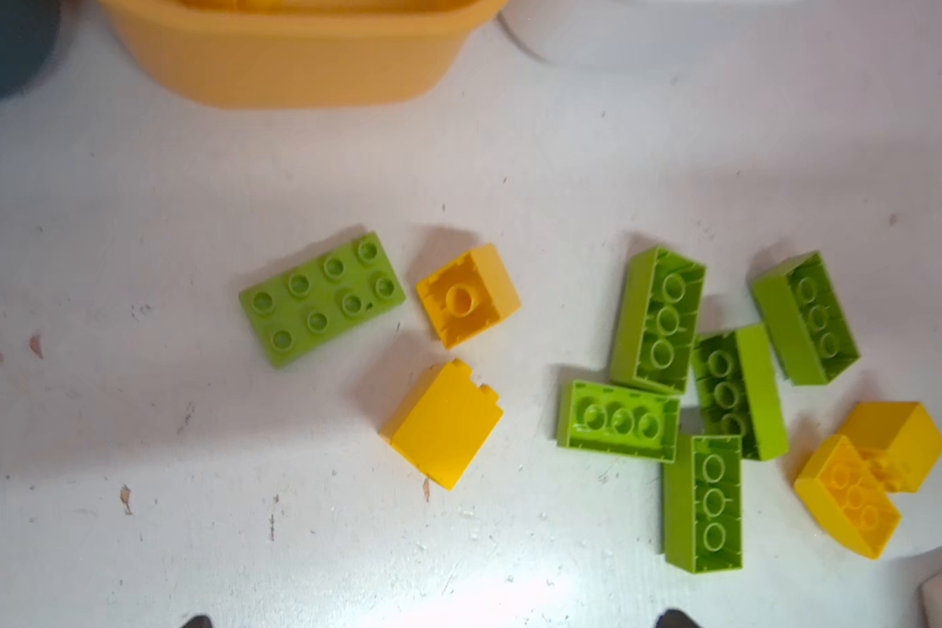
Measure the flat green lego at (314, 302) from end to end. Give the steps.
True size ~ 6.4 cm
Opposite edges: (255, 332), (391, 264)
Size in pixels = sqrt((391 - 255)**2 + (332 - 264)**2) = 152 px
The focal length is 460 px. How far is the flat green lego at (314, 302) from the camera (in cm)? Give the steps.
Depth = focal length * true size / size in pixels = 460 * 6.4 / 152 = 19.4 cm
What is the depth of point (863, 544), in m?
0.260
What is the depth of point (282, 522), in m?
0.197
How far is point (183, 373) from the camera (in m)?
0.189
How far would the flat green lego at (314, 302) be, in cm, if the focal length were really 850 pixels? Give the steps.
Depth = focal length * true size / size in pixels = 850 * 6.4 / 152 = 35.8 cm
